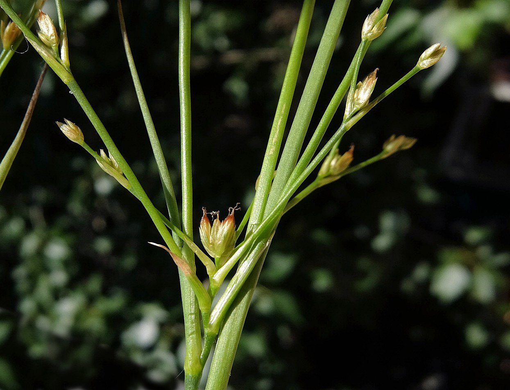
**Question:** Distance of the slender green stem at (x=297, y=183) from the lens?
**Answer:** About 6.5 centimetres.

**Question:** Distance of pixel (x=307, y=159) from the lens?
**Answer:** About 6.6 centimetres.

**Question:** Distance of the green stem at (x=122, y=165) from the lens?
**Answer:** About 6.5 centimetres.

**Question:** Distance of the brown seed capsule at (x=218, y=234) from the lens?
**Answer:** About 6.7 centimetres.

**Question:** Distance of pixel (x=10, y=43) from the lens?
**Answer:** About 7.6 centimetres.

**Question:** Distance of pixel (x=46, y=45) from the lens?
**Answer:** About 6.8 centimetres.

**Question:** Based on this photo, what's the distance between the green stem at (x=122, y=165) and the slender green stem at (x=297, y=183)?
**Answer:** About 1.5 centimetres.

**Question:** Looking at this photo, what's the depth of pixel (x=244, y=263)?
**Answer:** Looks like 6.8 centimetres.

